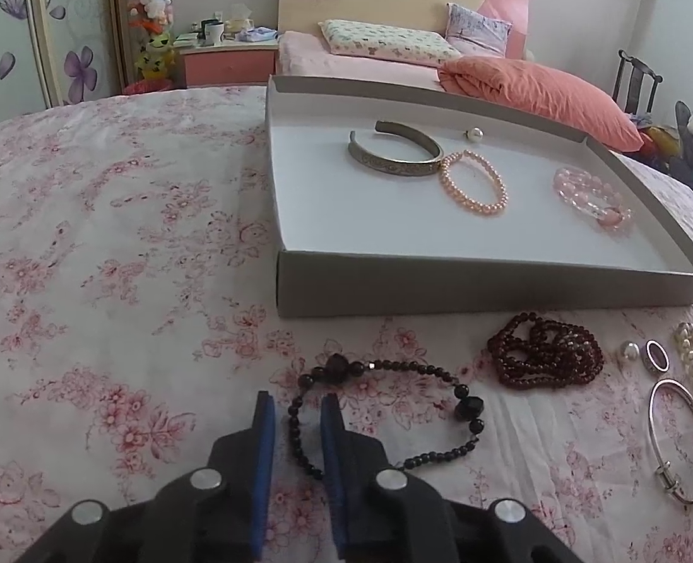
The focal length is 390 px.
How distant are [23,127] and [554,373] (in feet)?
1.526

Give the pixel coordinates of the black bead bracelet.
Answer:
[380, 406]

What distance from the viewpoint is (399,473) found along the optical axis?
0.076 meters

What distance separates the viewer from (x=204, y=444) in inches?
4.32

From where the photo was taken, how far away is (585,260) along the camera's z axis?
21.7cm

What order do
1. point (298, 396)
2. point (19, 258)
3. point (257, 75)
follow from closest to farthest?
point (298, 396) → point (19, 258) → point (257, 75)

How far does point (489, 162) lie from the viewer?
0.913ft

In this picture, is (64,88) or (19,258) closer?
(19,258)

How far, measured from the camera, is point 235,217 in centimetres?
19.0

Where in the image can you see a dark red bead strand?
(544, 353)

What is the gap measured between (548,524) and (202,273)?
0.566ft

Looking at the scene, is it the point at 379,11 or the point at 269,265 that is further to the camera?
the point at 379,11

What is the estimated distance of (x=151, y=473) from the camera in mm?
99

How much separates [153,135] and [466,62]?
4.383 ft

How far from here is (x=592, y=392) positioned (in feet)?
0.487

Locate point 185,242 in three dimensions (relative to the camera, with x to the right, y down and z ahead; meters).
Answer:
(-0.076, -0.020, 0.172)

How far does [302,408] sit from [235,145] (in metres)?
0.190

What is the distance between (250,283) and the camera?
160mm

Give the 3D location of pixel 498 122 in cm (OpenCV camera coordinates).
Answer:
(14.1, -14.4, 31.2)
